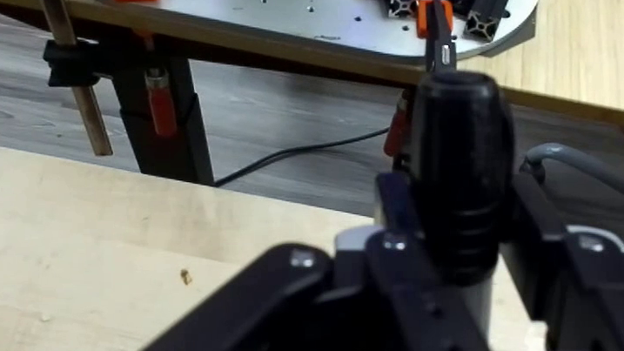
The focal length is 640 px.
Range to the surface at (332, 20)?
around 51.5 cm
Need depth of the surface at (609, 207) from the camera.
around 142.4 cm
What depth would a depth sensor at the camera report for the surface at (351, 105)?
around 157.4 cm
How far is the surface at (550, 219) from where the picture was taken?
around 14.2 cm
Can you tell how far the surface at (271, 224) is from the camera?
around 35.6 cm
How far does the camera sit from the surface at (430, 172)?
around 14.8 cm
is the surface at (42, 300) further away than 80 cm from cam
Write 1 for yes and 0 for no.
0
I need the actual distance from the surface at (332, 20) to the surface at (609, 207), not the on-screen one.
around 114.0 cm
